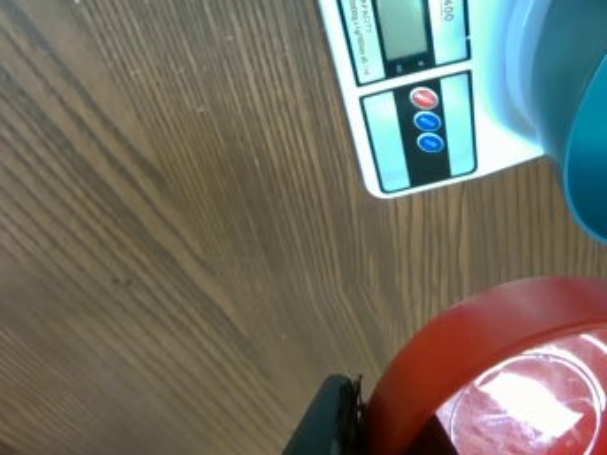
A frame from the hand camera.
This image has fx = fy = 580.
Operator: If I'm looking through this camera, how far away is the surface at (45, 298)? Round it.
Robot: 35cm
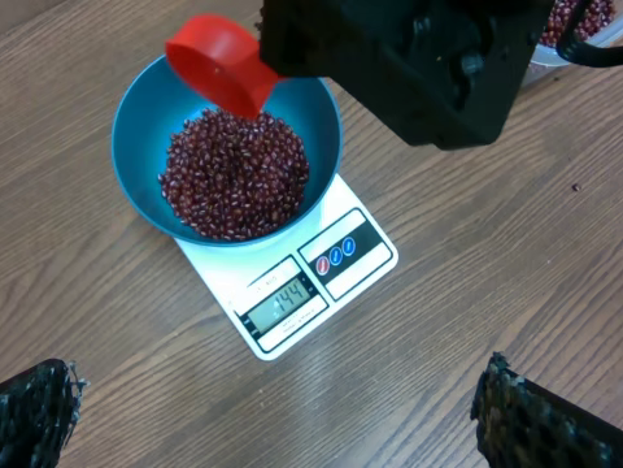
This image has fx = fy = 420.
Operator: If I'm looking through this camera, how far away is the surface at (322, 280)? Round it.
Robot: 36cm
